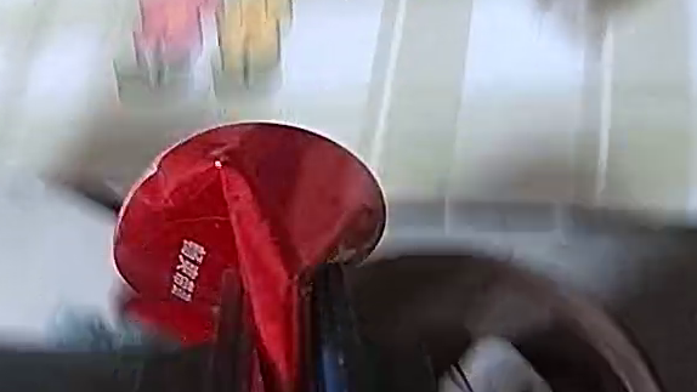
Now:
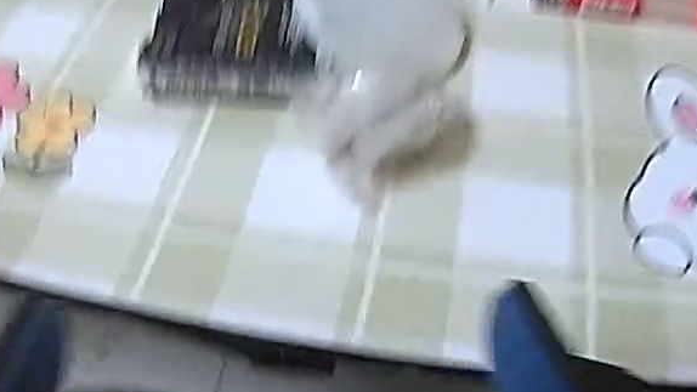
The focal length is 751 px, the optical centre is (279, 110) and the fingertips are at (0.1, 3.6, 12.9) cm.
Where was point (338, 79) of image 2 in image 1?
out of view
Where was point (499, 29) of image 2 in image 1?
out of view
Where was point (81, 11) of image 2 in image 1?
out of view
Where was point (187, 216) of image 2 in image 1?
[406, 95]
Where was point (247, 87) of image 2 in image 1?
out of view
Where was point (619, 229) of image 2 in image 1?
out of view
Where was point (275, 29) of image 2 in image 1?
out of view
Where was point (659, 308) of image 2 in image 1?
out of view
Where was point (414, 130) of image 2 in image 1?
out of view
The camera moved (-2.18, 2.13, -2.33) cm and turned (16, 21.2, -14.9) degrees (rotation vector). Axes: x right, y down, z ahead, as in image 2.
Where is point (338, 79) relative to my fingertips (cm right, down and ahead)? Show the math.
In image 1: out of view, so can't triangulate
Estimated depth ≈ 25.4 cm
Right of the camera = (x - centre x) × depth / focal length = (338 - 279) × 25.4 / 751 = 2.0 cm
Down from the camera = (y - centre y) × depth / focal length = (79 - 110) × 25.4 / 751 = -1.0 cm
From the fingertips = (right, down, depth) - fingertips = (2.0, -1.0, 25.4) - (0.1, 3.6, 12.9) = (1.9, -4.6, 12.5) cm
Would the fingertips close on that exact spot? no
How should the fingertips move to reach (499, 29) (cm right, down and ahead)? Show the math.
In image 1: out of view, so can't triangulate
Estimated depth ≈ 28.8 cm
Right of the camera ≈ 8.7 cm
Down from the camera ≈ -3.2 cm
From the fingertips = (right, down, depth) - fingertips = (8.7, -3.2, 28.8) - (0.1, 3.6, 12.9) = (8.6, -6.8, 15.9) cm
Would the fingertips close on that exact spot? no
